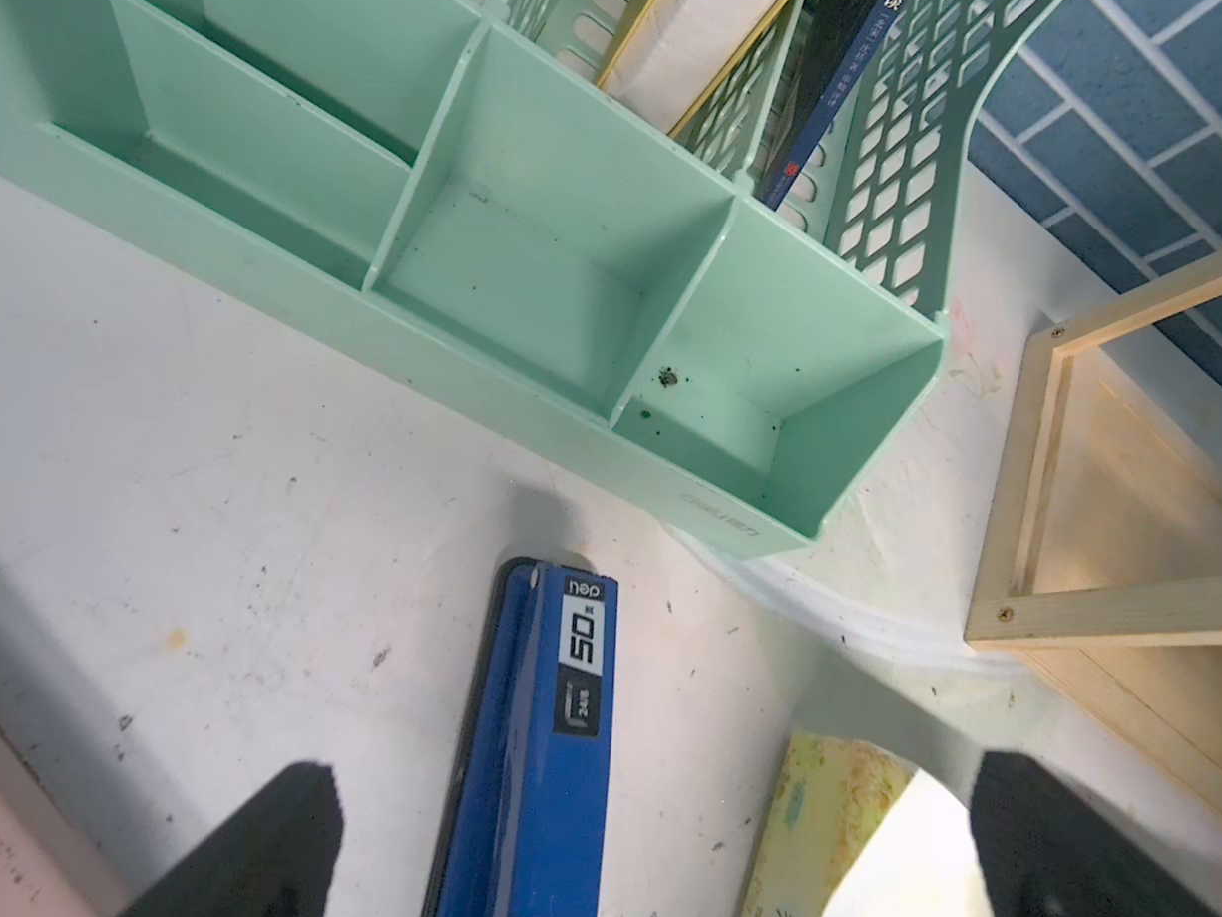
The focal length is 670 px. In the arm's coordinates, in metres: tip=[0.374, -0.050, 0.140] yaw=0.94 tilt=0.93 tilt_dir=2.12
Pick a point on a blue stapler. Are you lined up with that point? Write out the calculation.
Blue stapler: pixel (538, 739)
Where the gripper would land if lowered straight down: (456, 713)
Gap right in the image ≈ 0.012 m
Gap up in the image ≈ -0.004 m
Image right, in the arm's axes = (cos(yaw), sin(yaw)) = (cos(0.94), sin(0.94)) = (0.590, 0.808)
Image up, in the arm's axes = (-sin(yaw), cos(yaw)) = (-0.808, 0.590)
Move = gap right × image right + gap up × image up = 0.012 × (0.590, 0.808) + (-0.004) × (-0.808, 0.590) = (0.010, 0.007) m
New position = tip + move = (0.374, -0.050) + (0.010, 0.007) = (0.384, -0.043) m
Distance to move = √(0.010² + 0.007²) = 0.012 m
Lined up (within 0.02 m)? 0.012 < 0.02, so yes
